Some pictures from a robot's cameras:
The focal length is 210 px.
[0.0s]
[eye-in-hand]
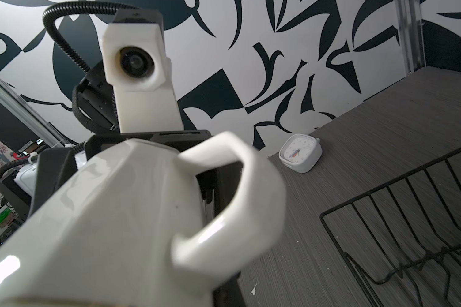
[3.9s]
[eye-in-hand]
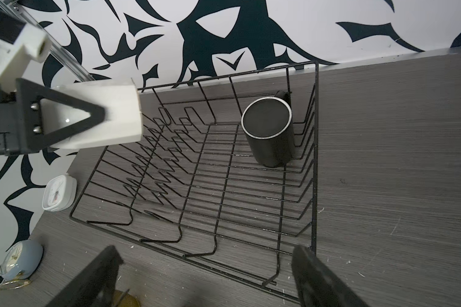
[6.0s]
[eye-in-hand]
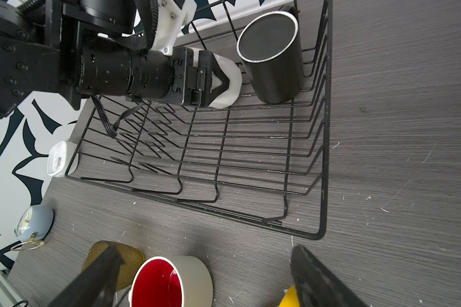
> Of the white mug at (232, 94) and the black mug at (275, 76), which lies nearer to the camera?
The black mug.
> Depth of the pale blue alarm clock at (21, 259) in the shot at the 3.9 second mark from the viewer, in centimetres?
51.7 centimeters.
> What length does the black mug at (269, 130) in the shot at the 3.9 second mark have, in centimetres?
12.4 centimeters.
